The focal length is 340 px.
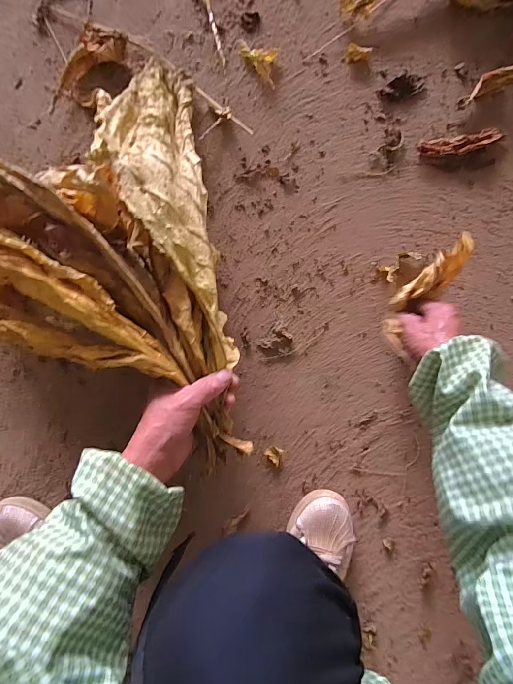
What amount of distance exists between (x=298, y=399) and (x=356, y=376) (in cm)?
8.8

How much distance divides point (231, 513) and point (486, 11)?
77.6 cm

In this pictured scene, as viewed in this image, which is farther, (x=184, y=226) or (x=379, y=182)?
(x=379, y=182)

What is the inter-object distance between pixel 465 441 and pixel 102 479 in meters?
0.31

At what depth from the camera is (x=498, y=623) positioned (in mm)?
209

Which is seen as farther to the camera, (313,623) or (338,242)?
(338,242)

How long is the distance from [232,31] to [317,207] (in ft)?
0.87

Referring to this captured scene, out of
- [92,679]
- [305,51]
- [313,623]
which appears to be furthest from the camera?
[305,51]

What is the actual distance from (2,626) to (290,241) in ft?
1.52

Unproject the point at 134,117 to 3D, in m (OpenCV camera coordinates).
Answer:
(-0.126, -0.232, 0.355)

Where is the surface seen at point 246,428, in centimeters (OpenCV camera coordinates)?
(-1.4, 12.4, 49.2)

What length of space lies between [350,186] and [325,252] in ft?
0.32

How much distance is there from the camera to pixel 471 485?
29.3 cm

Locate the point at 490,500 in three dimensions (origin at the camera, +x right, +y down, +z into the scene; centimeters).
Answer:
(19.1, 12.9, 28.1)

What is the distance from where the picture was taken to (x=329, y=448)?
0.49 metres

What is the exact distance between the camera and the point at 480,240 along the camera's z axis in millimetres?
478

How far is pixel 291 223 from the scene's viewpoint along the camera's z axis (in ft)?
1.57

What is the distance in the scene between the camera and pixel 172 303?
0.32 m

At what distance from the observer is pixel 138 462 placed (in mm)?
286

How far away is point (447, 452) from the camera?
314mm

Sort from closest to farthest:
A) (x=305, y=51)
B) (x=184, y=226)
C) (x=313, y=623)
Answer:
(x=313, y=623), (x=184, y=226), (x=305, y=51)

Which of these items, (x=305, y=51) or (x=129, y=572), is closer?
(x=129, y=572)

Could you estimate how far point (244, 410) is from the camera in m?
0.49
